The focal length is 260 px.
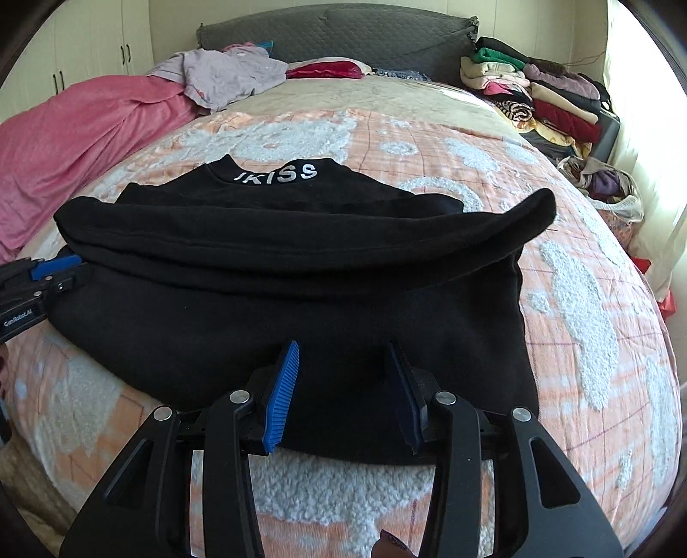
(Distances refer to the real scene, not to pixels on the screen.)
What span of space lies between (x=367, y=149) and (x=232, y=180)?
20.2 centimetres

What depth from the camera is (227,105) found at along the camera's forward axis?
706mm

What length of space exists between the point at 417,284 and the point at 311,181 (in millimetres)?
170

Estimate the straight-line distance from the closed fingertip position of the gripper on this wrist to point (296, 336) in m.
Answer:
0.03

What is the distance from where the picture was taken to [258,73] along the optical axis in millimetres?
957

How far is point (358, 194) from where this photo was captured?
0.779ft

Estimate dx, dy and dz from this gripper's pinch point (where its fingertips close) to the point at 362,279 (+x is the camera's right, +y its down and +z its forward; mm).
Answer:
(10, -38, 11)

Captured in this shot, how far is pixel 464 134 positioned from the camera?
0.47 meters

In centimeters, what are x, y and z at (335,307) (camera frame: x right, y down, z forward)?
(-0.3, 1.3, 13.9)

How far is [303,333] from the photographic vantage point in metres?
0.13

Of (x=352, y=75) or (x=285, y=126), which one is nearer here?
(x=285, y=126)

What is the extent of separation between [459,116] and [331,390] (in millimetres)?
779

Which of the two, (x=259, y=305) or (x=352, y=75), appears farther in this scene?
(x=352, y=75)

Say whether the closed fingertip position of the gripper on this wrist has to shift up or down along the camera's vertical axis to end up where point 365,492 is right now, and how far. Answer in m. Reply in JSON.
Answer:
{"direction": "down", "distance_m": 0.067}

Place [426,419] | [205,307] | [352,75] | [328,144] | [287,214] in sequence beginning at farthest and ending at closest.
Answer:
[352,75] → [328,144] → [287,214] → [205,307] → [426,419]

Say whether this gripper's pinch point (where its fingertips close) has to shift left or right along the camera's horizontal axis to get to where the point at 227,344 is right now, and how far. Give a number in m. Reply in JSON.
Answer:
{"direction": "left", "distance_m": 0.061}

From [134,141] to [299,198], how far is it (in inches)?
25.34

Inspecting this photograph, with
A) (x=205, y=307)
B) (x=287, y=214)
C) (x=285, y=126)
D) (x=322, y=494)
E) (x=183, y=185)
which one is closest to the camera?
(x=322, y=494)

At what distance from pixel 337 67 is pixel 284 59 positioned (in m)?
0.66

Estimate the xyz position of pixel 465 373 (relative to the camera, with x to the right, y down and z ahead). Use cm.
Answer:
(6.3, 4.7, 11.8)

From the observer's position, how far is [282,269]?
0.14m

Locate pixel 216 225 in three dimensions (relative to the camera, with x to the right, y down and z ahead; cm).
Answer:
(-8.4, -3.8, 16.1)

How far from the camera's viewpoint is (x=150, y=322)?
13.2 cm

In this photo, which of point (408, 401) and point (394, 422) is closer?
point (408, 401)

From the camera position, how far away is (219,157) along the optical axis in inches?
13.41

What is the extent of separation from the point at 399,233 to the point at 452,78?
1.95 metres

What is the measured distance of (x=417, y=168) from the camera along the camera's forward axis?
1.019ft
